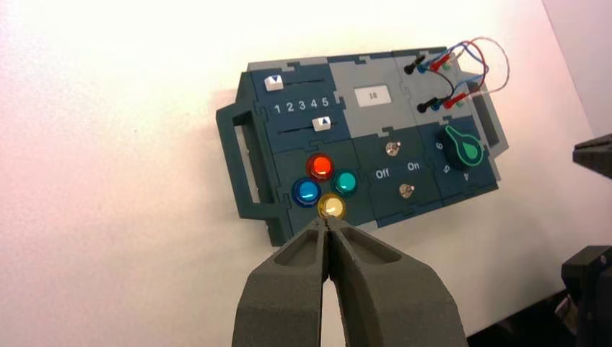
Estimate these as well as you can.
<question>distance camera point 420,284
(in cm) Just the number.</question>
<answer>7.7</answer>
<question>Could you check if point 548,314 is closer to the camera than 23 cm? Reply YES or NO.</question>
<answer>NO</answer>
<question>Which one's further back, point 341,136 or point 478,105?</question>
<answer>point 478,105</answer>
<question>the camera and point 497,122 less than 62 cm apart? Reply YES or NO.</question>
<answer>YES</answer>
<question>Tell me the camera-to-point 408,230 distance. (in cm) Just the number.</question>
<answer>45.2</answer>
